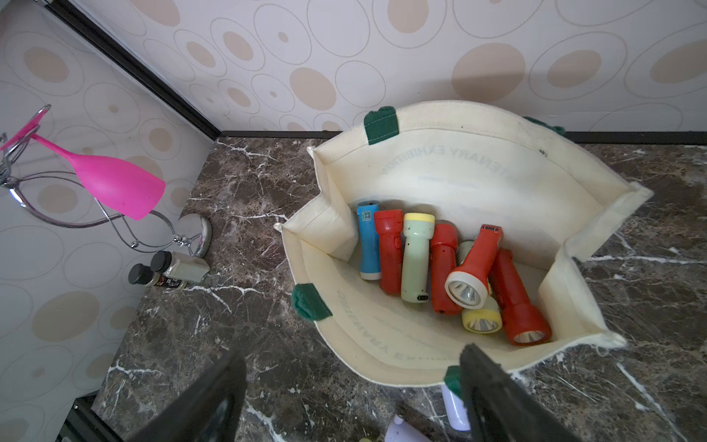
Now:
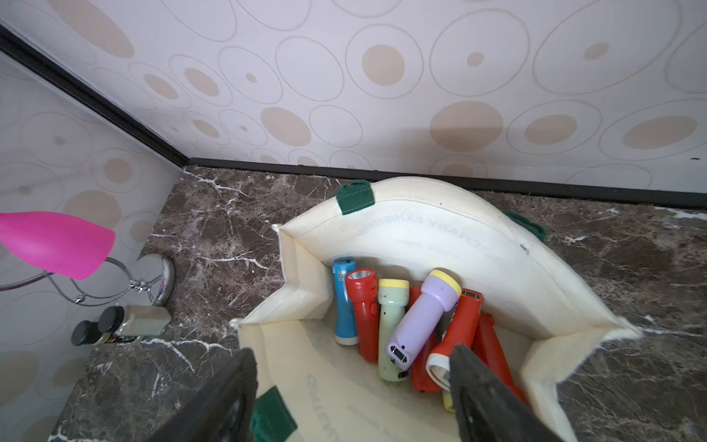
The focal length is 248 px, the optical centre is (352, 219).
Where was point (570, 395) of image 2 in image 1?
hidden
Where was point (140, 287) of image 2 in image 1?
[182, 242]
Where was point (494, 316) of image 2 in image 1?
[513, 251]
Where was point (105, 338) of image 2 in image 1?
[156, 280]
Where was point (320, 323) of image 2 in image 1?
[345, 264]
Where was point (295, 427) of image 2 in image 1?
[330, 314]
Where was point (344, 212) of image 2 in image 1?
[370, 142]
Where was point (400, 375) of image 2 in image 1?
[421, 297]
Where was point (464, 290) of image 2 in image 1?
[483, 225]
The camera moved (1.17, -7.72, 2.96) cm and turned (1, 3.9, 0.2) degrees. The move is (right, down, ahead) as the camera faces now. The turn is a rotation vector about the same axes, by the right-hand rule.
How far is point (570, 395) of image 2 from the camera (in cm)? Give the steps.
Match in image 1: hidden, so can't triangulate
Depth ≈ 31.4 cm
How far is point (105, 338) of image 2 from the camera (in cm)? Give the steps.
Match in image 1: (156, 280)
Lens distortion: small, but non-square pixels can throw off triangulation
Depth ≈ 47.2 cm
